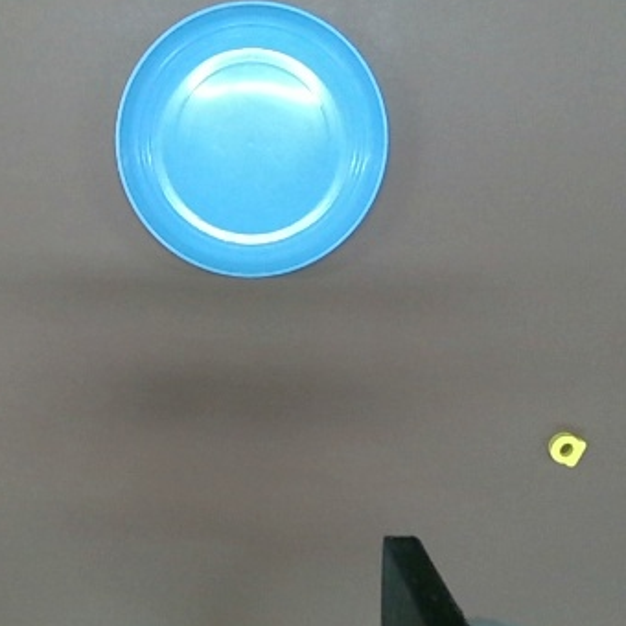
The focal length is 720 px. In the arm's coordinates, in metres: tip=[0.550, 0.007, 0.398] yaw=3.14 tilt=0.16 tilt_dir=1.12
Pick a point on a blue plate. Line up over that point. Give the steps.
Blue plate: at (253, 135)
Where the gripper would land: (241, 241)
Offset right in the picture ≈ 0.010 m
Offset up in the picture ≈ 0.079 m
Picture right, in the arm's axes = (cos(yaw), sin(yaw)) = (cos(3.14), sin(3.14)) = (-1.000, 0.002)
Picture up, in the arm's axes = (-sin(yaw), cos(yaw)) = (-0.002, -1.000)
Move = offset right × picture right + offset up × picture up = 0.010 × (-1.000, 0.002) + 0.079 × (-0.002, -1.000) = (-0.010, -0.079) m
New position = tip + move = (0.550, 0.007) + (-0.010, -0.079) = (0.540, -0.072) m
Distance to move = √((-0.010)² + (-0.079)²) = 0.080 m
Lined up already (within 0.02 m)? 0.080 ≥ 0.02, so no
